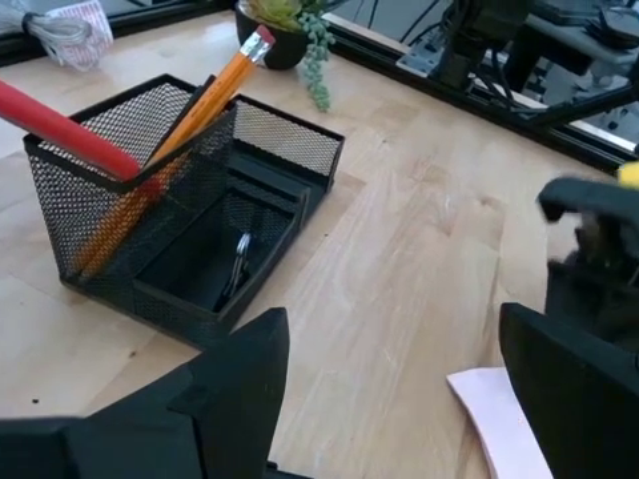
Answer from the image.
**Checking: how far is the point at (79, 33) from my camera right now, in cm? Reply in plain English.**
Looking through the camera, the point at (79, 33) is about 41.7cm away.

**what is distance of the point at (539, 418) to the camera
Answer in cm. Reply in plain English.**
The point at (539, 418) sits 8.4cm from the camera.

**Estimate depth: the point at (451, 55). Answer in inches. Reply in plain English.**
From the viewpoint of this photo, the point at (451, 55) is 23.6in away.

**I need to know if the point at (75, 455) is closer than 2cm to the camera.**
No

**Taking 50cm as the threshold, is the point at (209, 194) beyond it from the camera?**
No

